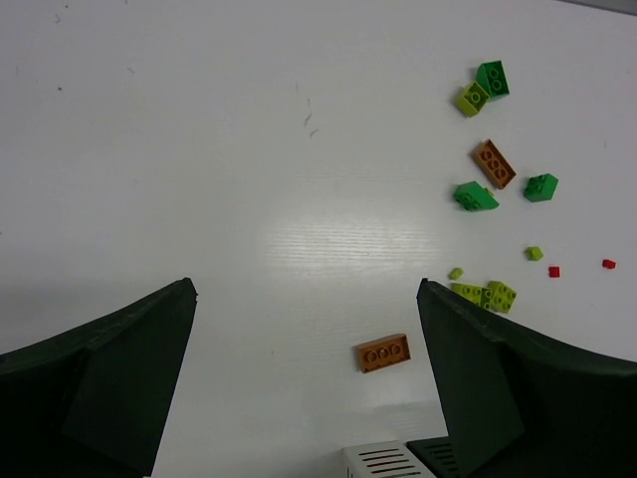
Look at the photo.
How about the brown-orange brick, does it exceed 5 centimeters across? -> no
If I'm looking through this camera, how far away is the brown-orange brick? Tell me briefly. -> Maybe 47.1 centimeters.
